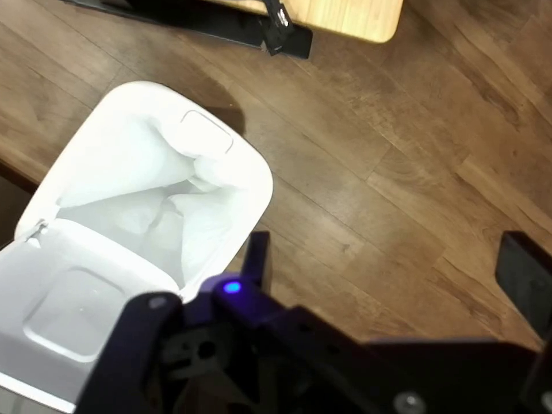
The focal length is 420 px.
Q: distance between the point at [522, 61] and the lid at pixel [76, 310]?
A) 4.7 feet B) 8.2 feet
A) 4.7 feet

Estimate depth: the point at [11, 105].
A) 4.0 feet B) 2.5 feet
A) 4.0 feet

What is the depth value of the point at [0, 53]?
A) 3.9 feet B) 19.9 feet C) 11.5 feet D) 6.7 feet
A) 3.9 feet

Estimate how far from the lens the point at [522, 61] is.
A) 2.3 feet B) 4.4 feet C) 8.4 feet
B) 4.4 feet

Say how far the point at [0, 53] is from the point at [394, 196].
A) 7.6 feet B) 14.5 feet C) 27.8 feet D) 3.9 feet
D) 3.9 feet

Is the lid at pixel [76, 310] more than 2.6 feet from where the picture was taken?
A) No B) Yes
A) No

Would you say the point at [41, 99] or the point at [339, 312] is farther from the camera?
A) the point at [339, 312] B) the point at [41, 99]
A) the point at [339, 312]

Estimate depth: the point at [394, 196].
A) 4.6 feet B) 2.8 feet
A) 4.6 feet

